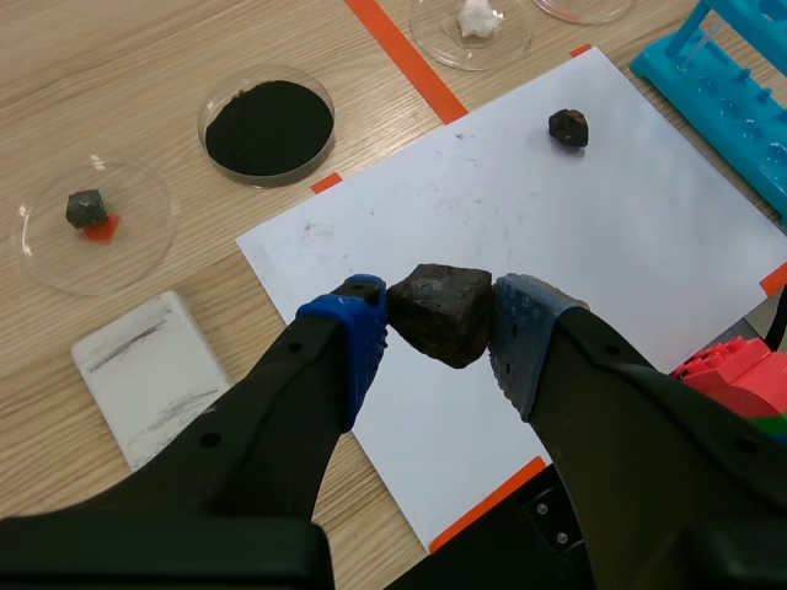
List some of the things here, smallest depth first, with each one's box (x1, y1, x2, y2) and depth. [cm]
red toy brick: [671, 338, 787, 419], 24.6 cm
orange tape strip: [429, 457, 546, 553], 25.9 cm
petri dish: [12, 155, 176, 295], 28.7 cm
white paper sheet: [239, 49, 787, 546], 31.1 cm
orange tape strip: [311, 172, 342, 194], 31.2 cm
black powder: [205, 81, 333, 176], 32.0 cm
petri dish: [198, 64, 334, 188], 32.0 cm
blue test tube rack: [631, 0, 787, 224], 32.5 cm
orange tape strip: [346, 0, 467, 124], 34.6 cm
petri dish: [411, 0, 531, 70], 36.0 cm

